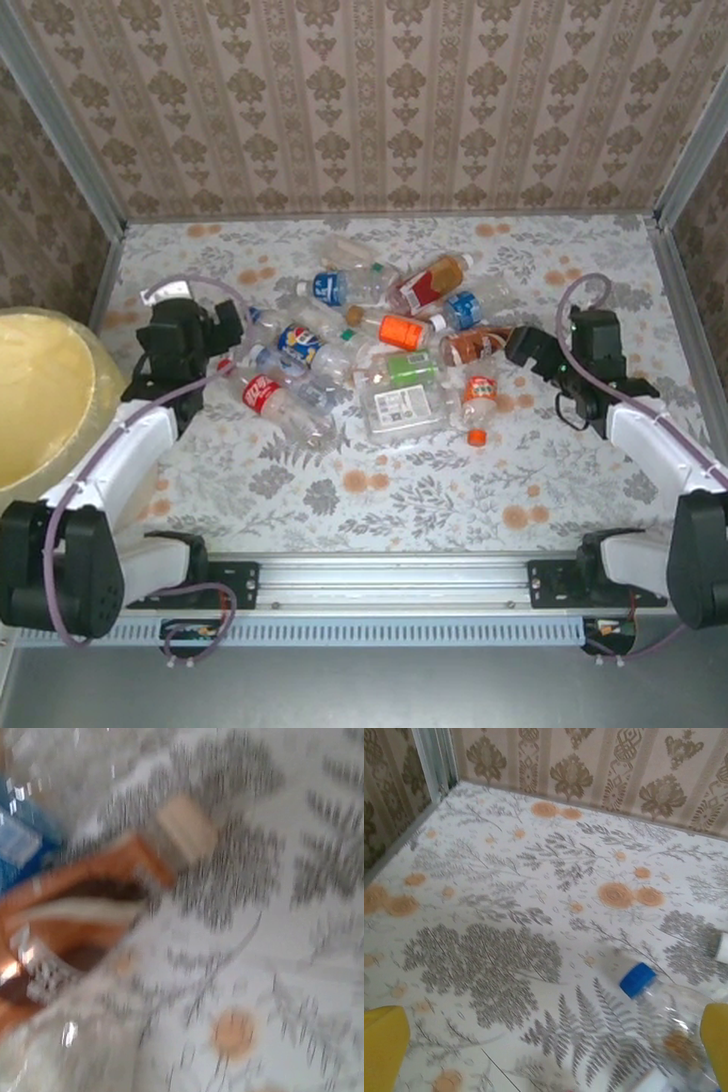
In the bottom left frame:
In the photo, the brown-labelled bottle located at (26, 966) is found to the left of the gripper.
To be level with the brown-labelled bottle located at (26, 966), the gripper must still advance 3.2in.
